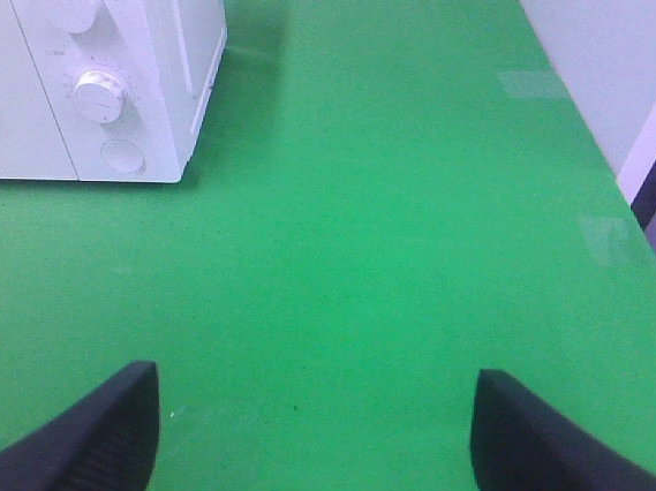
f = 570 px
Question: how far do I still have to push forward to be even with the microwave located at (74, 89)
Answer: Looks like 0.37 metres.

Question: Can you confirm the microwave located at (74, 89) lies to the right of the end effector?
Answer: no

